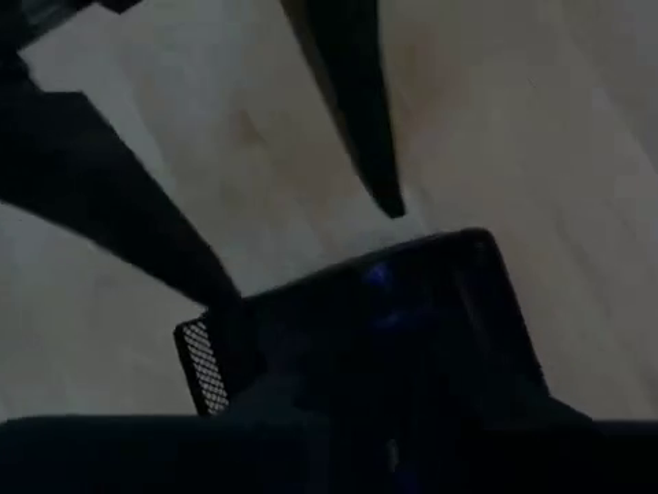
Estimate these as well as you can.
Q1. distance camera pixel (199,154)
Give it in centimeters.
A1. Approximately 18.8 centimeters.

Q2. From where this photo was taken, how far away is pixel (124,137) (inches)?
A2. Its depth is about 7.7 inches.

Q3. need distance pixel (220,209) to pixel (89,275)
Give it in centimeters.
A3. About 6.8 centimeters apart.

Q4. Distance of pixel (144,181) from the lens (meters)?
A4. Roughly 0.106 meters from the viewpoint.

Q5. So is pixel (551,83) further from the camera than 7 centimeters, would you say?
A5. yep

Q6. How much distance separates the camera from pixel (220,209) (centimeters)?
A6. Around 18.7 centimeters.

